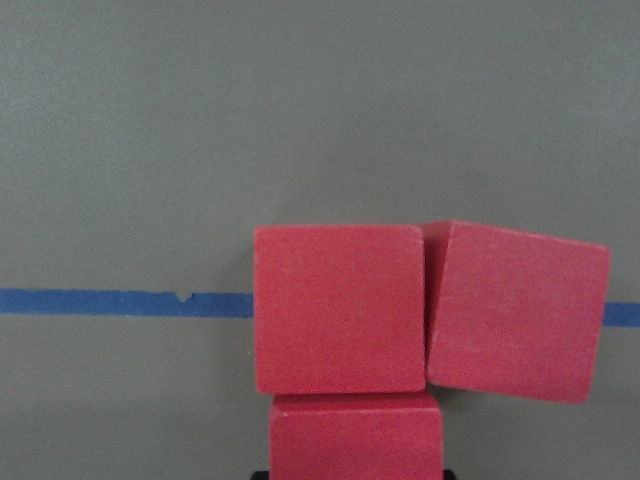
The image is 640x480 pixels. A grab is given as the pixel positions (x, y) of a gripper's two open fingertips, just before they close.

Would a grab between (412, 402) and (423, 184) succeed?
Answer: Yes

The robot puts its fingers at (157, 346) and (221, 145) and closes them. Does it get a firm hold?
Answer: No

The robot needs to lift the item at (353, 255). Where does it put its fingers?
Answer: [[404, 394], [416, 192]]

